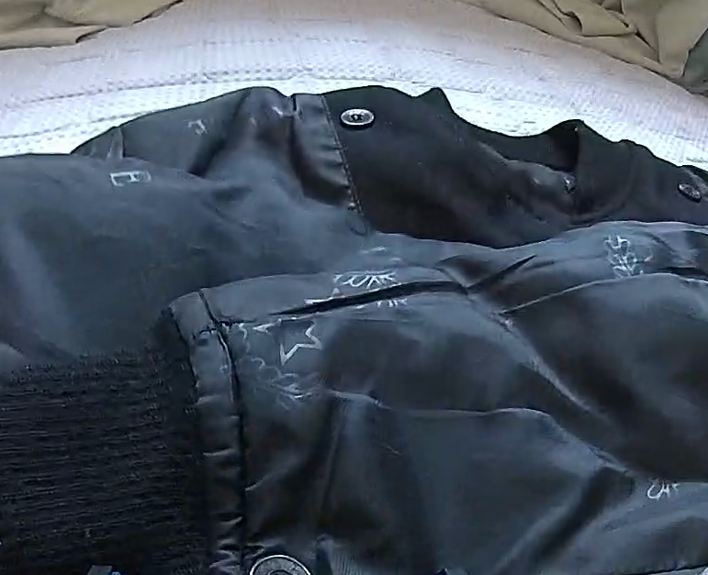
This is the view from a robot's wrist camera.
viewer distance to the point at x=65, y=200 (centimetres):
14
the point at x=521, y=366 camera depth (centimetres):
13
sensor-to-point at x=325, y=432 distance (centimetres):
11
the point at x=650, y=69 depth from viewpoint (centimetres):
64
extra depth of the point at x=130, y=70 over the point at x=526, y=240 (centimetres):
17
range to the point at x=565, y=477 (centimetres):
11
